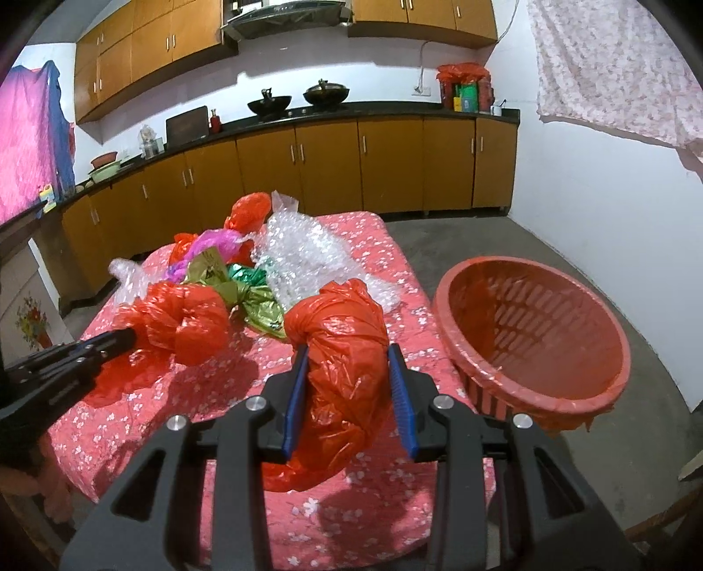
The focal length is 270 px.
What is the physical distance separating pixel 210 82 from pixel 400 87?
154.5 cm

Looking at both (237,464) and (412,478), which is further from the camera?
(412,478)

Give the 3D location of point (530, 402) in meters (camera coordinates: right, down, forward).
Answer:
(0.146, 0.093, 0.167)

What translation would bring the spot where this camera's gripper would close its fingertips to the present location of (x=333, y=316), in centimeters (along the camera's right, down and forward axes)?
(-0.9, -2.3, -0.8)

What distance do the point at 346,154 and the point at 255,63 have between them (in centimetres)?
118.6

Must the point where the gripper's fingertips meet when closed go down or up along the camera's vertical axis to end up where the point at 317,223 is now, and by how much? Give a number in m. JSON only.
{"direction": "up", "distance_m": 0.116}

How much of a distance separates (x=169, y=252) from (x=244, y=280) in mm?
369

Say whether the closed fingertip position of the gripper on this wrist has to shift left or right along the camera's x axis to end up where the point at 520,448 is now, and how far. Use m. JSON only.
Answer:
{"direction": "right", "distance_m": 0.044}

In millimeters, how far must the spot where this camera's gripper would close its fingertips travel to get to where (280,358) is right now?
136

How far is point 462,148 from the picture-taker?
1485 millimetres

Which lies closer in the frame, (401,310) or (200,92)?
(401,310)

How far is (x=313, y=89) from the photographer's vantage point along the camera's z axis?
1404mm

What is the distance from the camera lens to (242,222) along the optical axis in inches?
12.93

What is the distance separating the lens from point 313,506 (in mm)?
131

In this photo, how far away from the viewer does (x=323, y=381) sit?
0.323 ft

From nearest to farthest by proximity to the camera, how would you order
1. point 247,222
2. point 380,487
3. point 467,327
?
1. point 380,487
2. point 247,222
3. point 467,327

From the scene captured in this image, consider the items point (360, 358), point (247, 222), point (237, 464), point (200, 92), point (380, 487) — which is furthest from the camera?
point (200, 92)

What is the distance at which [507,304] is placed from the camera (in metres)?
0.382

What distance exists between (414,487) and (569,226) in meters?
1.661

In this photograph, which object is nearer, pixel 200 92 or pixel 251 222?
pixel 251 222

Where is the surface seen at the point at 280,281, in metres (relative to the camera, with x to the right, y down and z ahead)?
(-0.068, -0.006, 0.256)

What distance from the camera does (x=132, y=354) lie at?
0.508ft

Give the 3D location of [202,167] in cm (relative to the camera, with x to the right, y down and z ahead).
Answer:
(-95.9, -78.0, 144.1)

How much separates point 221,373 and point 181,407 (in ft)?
0.179

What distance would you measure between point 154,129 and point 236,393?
8.625 feet

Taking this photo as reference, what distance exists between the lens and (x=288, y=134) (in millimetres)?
1405

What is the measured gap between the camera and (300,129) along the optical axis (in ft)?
4.579
